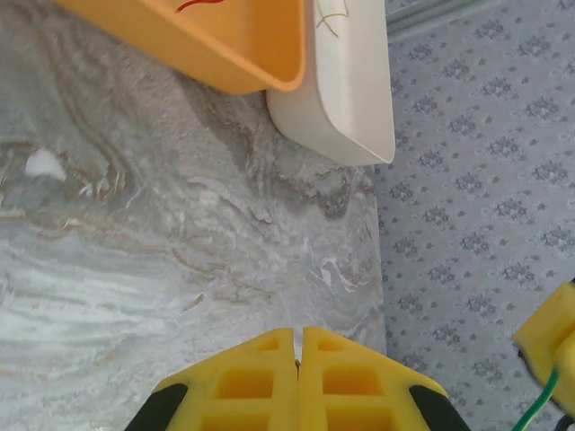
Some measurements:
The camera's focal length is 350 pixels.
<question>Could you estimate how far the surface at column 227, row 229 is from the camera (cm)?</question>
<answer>33.5</answer>
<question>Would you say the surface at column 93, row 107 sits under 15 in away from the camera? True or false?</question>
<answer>True</answer>
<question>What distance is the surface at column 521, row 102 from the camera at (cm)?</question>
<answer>63.4</answer>
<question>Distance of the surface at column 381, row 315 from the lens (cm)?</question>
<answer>65.8</answer>
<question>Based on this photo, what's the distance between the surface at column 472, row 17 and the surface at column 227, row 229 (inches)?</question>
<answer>26.7</answer>
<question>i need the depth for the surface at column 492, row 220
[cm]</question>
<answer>64.7</answer>
